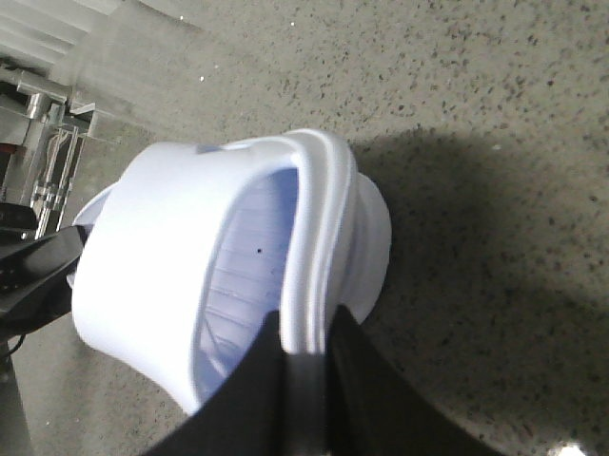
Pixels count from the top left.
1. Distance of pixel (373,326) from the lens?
19.1 centimetres
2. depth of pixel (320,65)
26.9 centimetres
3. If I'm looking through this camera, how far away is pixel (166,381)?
13.2 centimetres
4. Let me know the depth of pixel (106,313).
15.0 centimetres
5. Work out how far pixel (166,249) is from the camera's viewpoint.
13.5 centimetres
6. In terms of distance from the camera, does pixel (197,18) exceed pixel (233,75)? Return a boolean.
True
